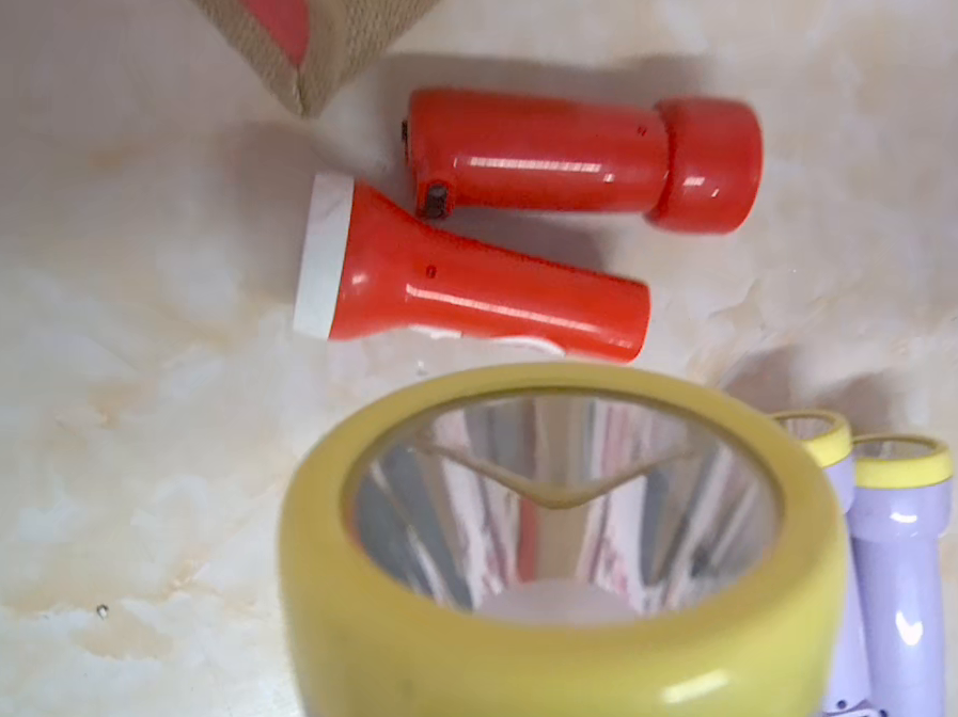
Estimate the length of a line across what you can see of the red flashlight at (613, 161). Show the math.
Physical span ≈ 12.1 cm
Edge pixels: (407, 155), (761, 167)
Span in the image = √((761 − 407)² + (167 − 155)²) = 354 px
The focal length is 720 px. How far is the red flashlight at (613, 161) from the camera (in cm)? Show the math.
Distance from the camera = focal length × physical span / span in the image = 720 × 12.1 / 354 = 24.6 cm
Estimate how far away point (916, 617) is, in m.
0.290
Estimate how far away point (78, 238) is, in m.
0.227
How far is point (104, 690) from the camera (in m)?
0.235
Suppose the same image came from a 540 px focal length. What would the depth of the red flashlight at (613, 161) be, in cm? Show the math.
Distance from the camera = focal length × physical span / span in the image = 540 × 12.1 / 354 = 18.5 cm
